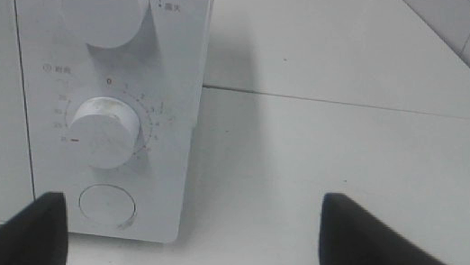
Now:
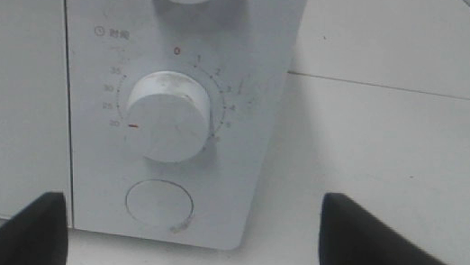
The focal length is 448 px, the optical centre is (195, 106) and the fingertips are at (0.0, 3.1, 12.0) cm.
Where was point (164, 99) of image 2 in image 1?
[97, 118]
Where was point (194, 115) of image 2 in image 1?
[121, 131]
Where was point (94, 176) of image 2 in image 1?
[52, 183]
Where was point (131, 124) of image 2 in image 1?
[72, 139]
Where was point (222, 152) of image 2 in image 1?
[154, 160]
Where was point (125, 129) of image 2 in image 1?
[69, 143]
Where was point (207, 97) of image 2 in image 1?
[135, 116]
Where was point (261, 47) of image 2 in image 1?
[173, 76]
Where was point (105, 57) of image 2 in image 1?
[53, 87]
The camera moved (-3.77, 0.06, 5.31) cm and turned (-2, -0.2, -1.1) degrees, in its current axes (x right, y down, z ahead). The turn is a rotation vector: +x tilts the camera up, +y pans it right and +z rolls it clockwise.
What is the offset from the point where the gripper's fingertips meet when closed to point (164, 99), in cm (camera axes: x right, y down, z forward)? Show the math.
Match in image 1: (97, 118)
Lens distortion: small
Without the rotation = (97, 118) rotated by (2, 0.2, 1.1) degrees = (99, 100)
Parallax in x = 99 - 164 = -65 px
Pixels from centre = 99 - 195 = -96 px
Depth = (focal length · move right - pixels from centre · move ahead) / parallax = (448 · (-3.77) - (-96) · 5.31) / (-65) = (-1688.96 - (-509.76)) / (-65) = -1179.2 / (-65) = 18.1 cm
Right of the camera = (x - centre x) · depth / focal length = (164 - 195) · 18.1 / 448 = -1.3 cm
Down from the camera = (y - centre y) · depth / focal length = (99 - 106) · 18.1 / 448 = -0.3 cm
From the fingertips = (right, down, depth) - fingertips = (-1.3, -0.3, 18.1) - (0.0, 3.1, 12.0) = (-1.3, -3.4, 6.1) cm
If I closed now, would that point be between the fingertips? no
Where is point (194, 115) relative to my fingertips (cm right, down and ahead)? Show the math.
Match in image 1: (121, 131)
Lens distortion: small
Without the rotation = (121, 131) rotated by (2, 0.2, 1.1) degrees = (122, 114)
Parallax in x = 122 - 194 = -72 px
Pixels from centre = 122 - 195 = -73 px
Depth = (focal length · move right - pixels from centre · move ahead) / parallax = (448 · (-3.77) - (-73) · 5.31) / (-72) = (-1688.96 - (-387.63)) / (-72) = -1301.33 / (-72) = 18.1 cm
Right of the camera = (x - centre x) · depth / focal length = (194 - 195) · 18.1 / 448 = 0.0 cm
Down from the camera = (y - centre y) · depth / focal length = (115 - 106) · 18.1 / 448 = 0.4 cm
From the fingertips = (right, down, depth) - fingertips = (0.0, 0.4, 18.1) - (0.0, 3.1, 12.0) = (0.0, -2.7, 6.1) cm
If I closed now, would that point be between the fingertips? no
